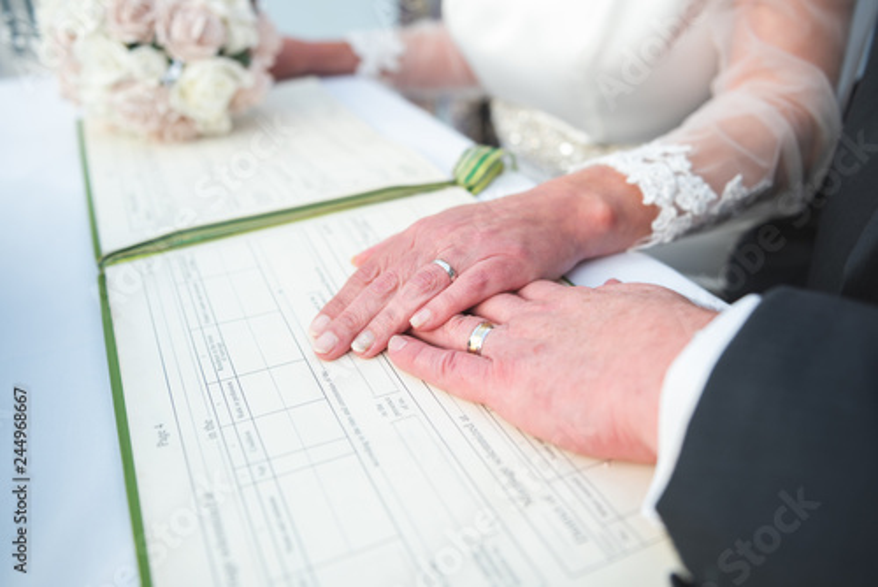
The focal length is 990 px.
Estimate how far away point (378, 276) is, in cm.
51.7
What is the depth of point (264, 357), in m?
0.473
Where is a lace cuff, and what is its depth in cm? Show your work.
Position in the image: (676, 190)
Edges: (590, 160), (729, 213)
Apparent span = sqrt((729 - 590)**2 + (213 - 160)**2) = 149 px
True span ~ 8.8 cm
Depth = focal length * true span / apparent span = 990 * 8.8 / 149 = 58.5 cm
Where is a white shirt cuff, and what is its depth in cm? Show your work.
Position in the image: (690, 391)
Edges: (643, 512), (747, 296)
Apparent span = sqrt((747 - 643)**2 + (512 - 296)**2) = 240 px
True span ~ 9.5 cm
Depth = focal length * true span / apparent span = 990 * 9.5 / 240 = 39.2 cm
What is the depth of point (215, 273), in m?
0.539
